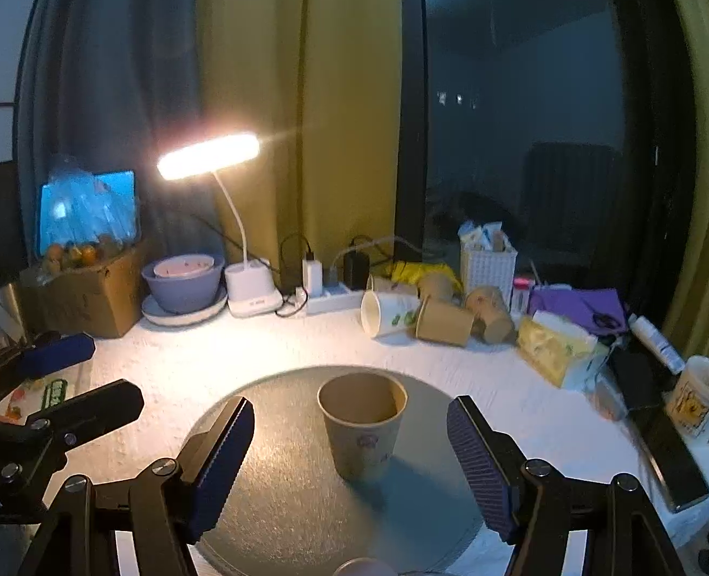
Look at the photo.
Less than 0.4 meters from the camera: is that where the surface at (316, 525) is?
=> Yep.
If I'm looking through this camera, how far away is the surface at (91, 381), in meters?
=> 0.367 meters.
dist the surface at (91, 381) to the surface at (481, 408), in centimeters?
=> 54.4 centimeters.
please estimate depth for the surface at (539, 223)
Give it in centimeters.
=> 85.7 centimeters.
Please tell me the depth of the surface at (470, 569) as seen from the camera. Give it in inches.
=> 7.0 inches.
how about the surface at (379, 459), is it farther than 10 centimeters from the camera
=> Yep.
